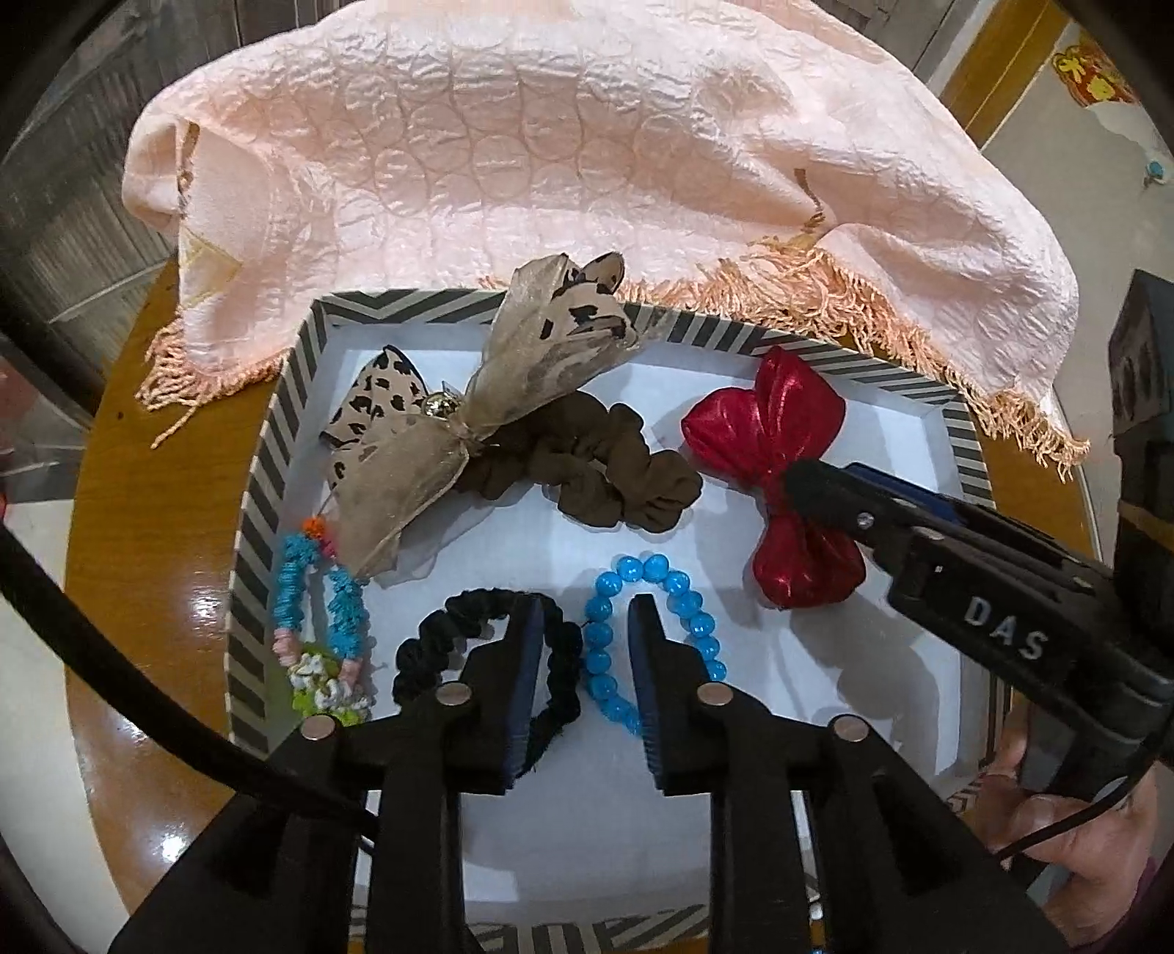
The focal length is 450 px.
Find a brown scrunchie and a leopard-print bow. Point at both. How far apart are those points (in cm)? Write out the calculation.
Brown scrunchie: at (610, 470), depth ≈ 13.7 cm
Leopard-print bow: at (514, 375), depth ≈ 11.6 cm
Offset in the image plane ≈ 3.6 cm
Depth offset = 13.7 − 11.6 = 2.1 cm
Distance = √(offset in the image plane² + depth offset²) = √(3.6² + 2.1²) = 4.2 cm
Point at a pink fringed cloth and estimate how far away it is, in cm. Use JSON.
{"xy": [588, 162], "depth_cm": 18.8}
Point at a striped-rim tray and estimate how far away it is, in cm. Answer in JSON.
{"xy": [254, 514], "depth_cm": 11.3}
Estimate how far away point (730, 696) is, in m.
0.076
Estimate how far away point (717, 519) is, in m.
0.175
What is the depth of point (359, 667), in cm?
12.6
